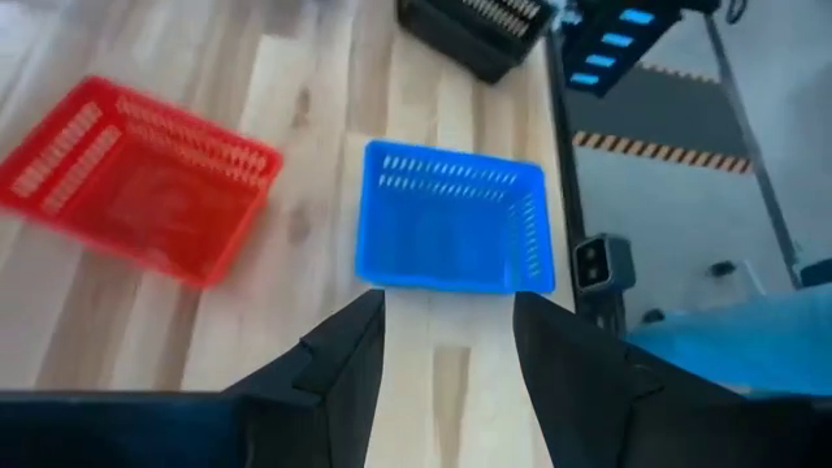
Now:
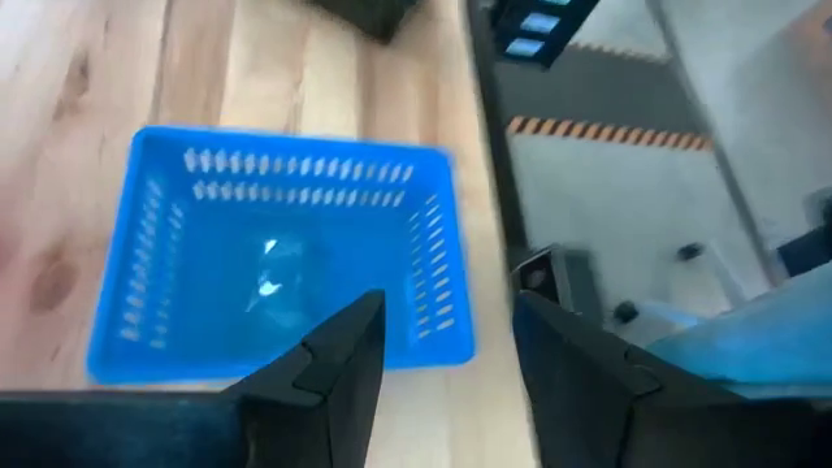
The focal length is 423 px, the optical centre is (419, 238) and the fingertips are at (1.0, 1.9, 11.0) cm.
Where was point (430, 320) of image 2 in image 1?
[522, 271]
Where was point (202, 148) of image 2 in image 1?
[397, 155]
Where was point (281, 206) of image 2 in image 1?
[427, 193]
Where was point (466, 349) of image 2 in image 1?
[549, 285]
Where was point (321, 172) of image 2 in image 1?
[460, 174]
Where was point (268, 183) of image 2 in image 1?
[424, 178]
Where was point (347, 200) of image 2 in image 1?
[469, 193]
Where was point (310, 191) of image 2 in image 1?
[447, 186]
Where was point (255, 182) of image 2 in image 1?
[416, 177]
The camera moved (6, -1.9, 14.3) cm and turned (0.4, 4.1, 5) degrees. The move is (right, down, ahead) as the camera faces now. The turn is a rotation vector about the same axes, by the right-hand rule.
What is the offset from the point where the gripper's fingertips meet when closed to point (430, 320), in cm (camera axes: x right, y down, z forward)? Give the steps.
Same point in image 1: (522, 271)
Lens distortion: small
Without the rotation = (522, 271) rotated by (-0.4, -4.1, -5) degrees = (493, 266)
Parallax in x = 493 - 430 = 63 px
Pixels from centre = 493 - 419 = 74 px
Depth = (focal length · move right - pixels from centre · move ahead) / parallax = (423 · 6 - 74 · 14.3) / 63 = (2538 - 1058.2) / 63 = 1479.8 / 63 = 23.5 cm
Right of the camera = (x - centre x) · depth / focal length = (430 - 419) · 23.5 / 423 = 0.6 cm
Down from the camera = (y - centre y) · depth / focal length = (320 - 238) · 23.5 / 423 = 4.6 cm
Offset = (right, down, depth) - fingertips = (0.6, 4.6, 23.5) - (1.0, 1.9, 11.0) = (-0.4, 2.7, 12.5) cm
Is that point where the fingertips would close? no
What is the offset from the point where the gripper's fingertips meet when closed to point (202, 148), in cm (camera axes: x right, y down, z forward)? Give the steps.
Same point in image 1: (397, 155)
Lens distortion: small
Without the rotation = (397, 155) rotated by (-0.4, -4.1, -5) degrees = (359, 161)
Parallax in x = 359 - 202 = 157 px
Pixels from centre = 359 - 419 = -60 px
Depth = (focal length · move right - pixels from centre · move ahead) / parallax = (423 · 6 - (-60) · 14.3) / 157 = (2538 - (-858)) / 157 = 3396 / 157 = 21.6 cm
Right of the camera ≈ -11.2 cm
Down from the camera ≈ -4.6 cm
Offset = (right, down, depth) - fingertips = (-11.2, -4.6, 21.6) - (1.0, 1.9, 11.0) = (-12.2, -6.5, 10.6) cm
Is that point where the fingertips would close? no
